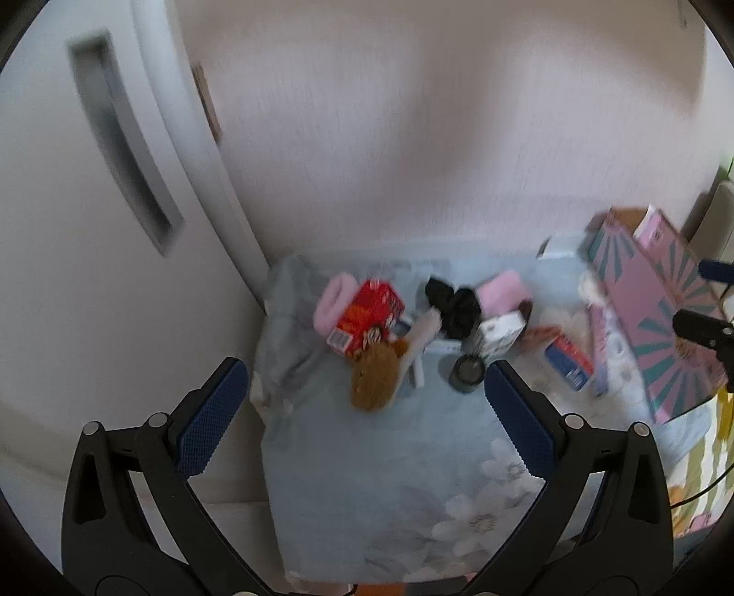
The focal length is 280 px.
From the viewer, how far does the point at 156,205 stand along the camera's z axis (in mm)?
194

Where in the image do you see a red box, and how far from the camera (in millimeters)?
[367, 317], 299 millimeters

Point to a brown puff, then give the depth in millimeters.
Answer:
(374,383), 268 millimeters

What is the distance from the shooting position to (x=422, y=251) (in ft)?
1.125

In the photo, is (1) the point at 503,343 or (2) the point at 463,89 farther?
(1) the point at 503,343

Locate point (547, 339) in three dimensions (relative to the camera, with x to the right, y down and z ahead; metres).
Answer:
(0.216, 0.059, 0.282)

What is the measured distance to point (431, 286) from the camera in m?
0.335

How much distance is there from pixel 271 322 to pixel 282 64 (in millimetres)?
280

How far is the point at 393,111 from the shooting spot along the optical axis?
0.217 metres

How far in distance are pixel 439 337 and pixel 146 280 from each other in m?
0.299

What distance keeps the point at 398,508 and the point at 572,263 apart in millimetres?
403

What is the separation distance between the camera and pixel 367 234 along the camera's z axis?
322 millimetres

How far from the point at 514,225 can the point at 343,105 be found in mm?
244

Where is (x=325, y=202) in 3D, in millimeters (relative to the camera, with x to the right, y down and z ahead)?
(-42, -92, 288)

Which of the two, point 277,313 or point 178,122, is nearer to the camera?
point 178,122

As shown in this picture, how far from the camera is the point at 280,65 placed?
177mm

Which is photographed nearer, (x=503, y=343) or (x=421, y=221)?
(x=503, y=343)

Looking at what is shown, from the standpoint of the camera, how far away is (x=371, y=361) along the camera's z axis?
0.274 meters

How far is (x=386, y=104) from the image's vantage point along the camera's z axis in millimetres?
212

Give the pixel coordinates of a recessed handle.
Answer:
(124, 142)
